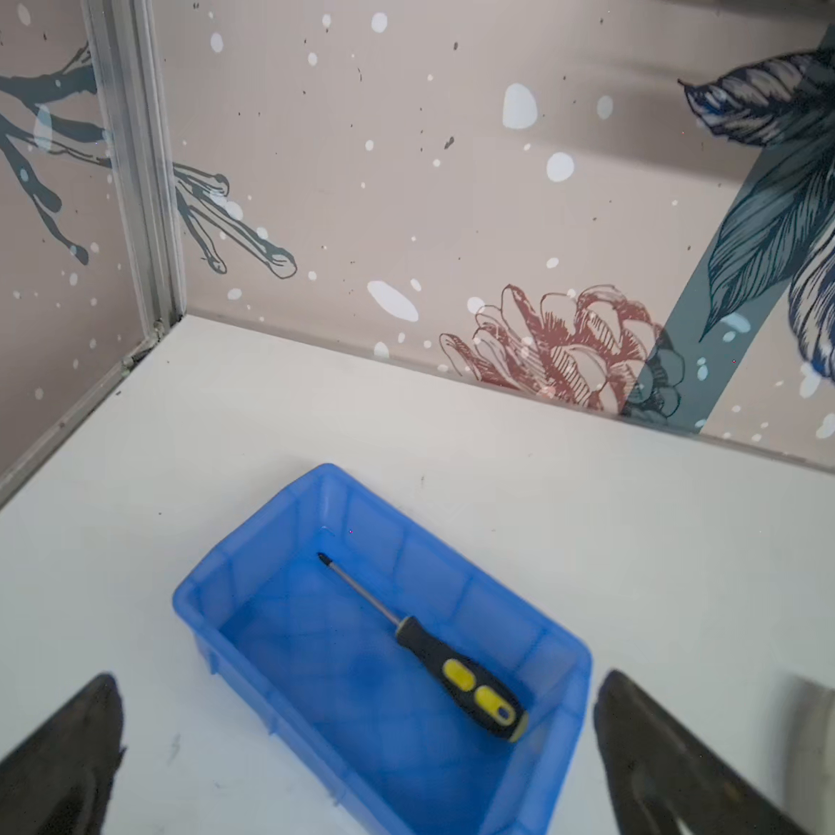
claw tip to the blue bin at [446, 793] distance	8.3 in.
claw tip to the screwdriver distance	8.2 in.
